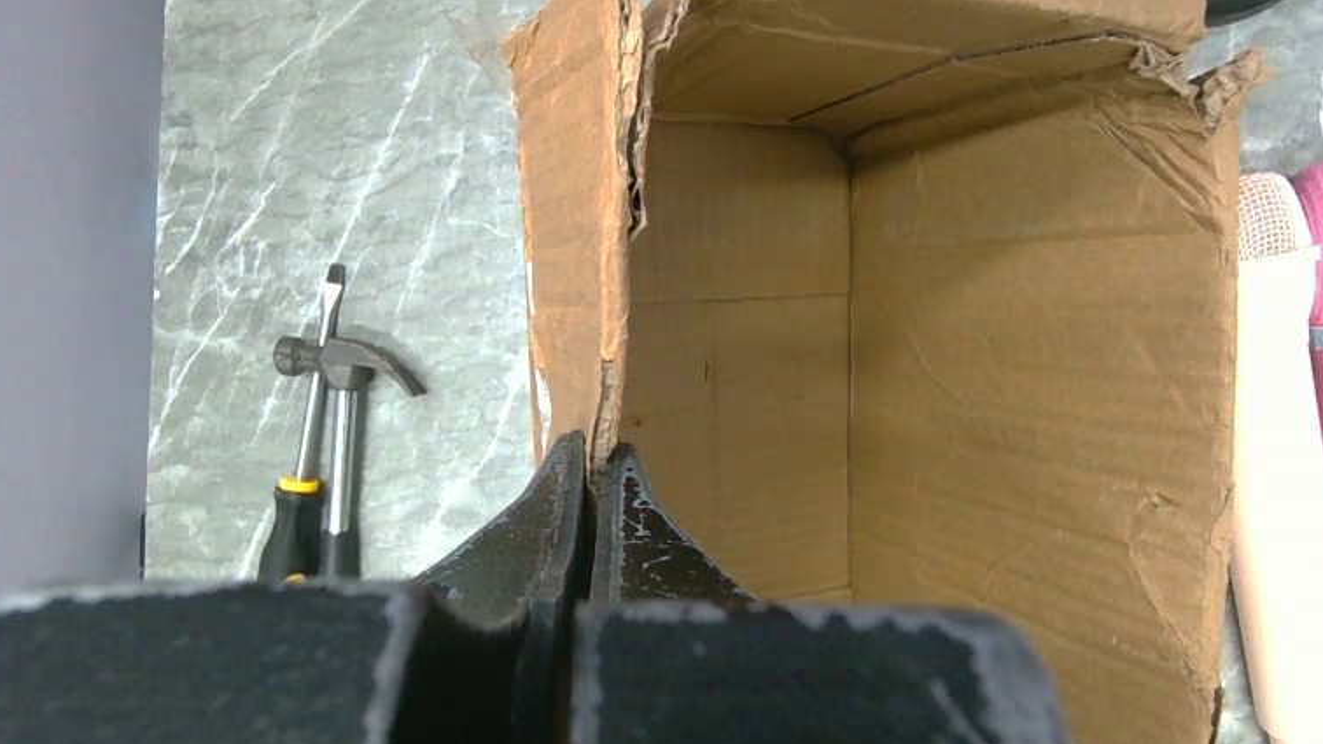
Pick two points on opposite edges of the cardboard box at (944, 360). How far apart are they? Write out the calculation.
Physical size ≈ 16.6 cm
Opposite edges: (534, 360), (1232, 360)
Size in the image = 1232 − 534 = 698 px
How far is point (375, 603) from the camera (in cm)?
3.4
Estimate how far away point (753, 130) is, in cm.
26.2
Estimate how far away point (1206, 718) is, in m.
0.187
